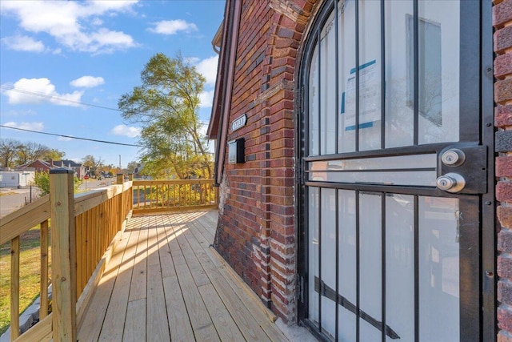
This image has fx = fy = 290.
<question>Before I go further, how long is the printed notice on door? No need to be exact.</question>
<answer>0.3 meters</answer>
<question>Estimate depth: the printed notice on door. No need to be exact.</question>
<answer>1.3 meters</answer>
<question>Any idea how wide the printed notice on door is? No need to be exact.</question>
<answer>0.2 meters</answer>
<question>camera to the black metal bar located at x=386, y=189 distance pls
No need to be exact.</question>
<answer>1.3 meters</answer>
